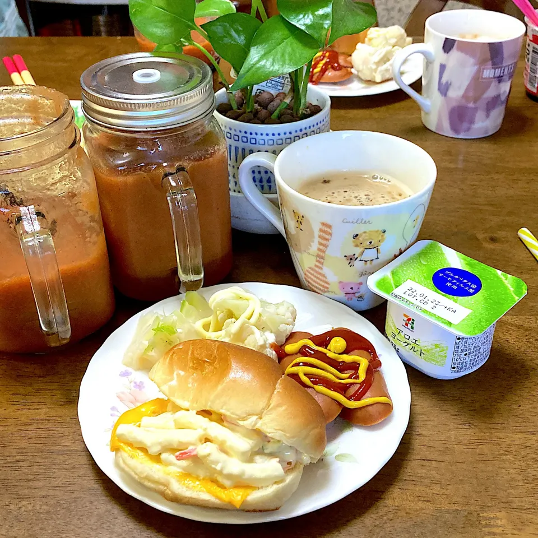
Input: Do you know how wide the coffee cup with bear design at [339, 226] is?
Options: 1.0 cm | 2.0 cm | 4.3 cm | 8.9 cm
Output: 8.9 cm
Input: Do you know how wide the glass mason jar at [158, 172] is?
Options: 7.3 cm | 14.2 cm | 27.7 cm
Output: 7.3 cm
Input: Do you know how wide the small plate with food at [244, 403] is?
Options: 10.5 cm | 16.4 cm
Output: 16.4 cm
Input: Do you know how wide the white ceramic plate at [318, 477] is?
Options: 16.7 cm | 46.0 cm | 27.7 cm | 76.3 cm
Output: 16.7 cm
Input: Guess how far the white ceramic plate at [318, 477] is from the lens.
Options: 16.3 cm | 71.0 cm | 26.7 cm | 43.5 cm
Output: 43.5 cm
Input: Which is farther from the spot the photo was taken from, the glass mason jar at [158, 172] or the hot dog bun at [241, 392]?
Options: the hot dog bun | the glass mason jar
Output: the glass mason jar
